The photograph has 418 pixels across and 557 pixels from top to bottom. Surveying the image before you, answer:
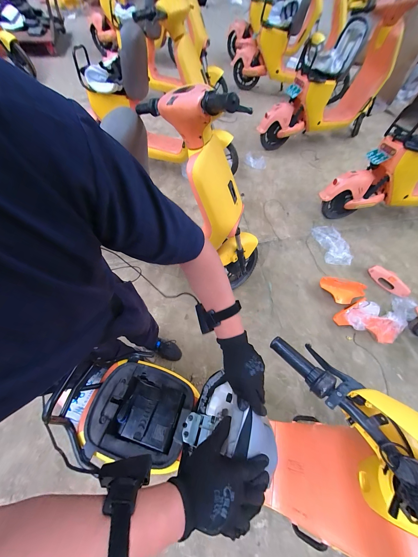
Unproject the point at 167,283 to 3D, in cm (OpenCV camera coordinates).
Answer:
(-29.4, 3.3, 140.0)

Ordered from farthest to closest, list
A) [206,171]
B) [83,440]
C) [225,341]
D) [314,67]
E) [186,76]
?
[314,67] > [186,76] > [206,171] > [83,440] > [225,341]

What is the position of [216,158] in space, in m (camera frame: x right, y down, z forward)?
(0.032, -0.476, 0.776)

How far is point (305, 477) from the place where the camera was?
0.71 meters

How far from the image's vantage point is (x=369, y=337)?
1.41 metres

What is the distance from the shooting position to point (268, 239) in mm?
1768

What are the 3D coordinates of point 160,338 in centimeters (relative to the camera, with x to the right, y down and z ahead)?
(-32.1, 39.3, 128.7)

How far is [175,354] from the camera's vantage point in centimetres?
127.1

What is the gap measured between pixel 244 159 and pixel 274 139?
382 mm

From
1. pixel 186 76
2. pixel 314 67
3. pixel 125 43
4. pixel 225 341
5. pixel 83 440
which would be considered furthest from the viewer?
pixel 314 67

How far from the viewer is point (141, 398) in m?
0.65

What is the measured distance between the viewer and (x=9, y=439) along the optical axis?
42.14 inches

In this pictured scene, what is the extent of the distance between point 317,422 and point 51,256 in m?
1.07

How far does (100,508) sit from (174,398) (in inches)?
18.38

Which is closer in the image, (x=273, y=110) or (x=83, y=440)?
(x=83, y=440)

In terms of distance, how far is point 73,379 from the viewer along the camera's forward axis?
60.3 centimetres

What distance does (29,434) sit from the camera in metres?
1.11

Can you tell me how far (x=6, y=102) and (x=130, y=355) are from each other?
733 mm

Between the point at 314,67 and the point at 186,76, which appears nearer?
the point at 186,76

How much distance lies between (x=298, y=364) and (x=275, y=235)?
4.927 ft

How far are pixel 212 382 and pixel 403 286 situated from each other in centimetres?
169.2

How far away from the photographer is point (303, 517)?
2.218 ft

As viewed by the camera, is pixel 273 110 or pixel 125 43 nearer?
pixel 125 43
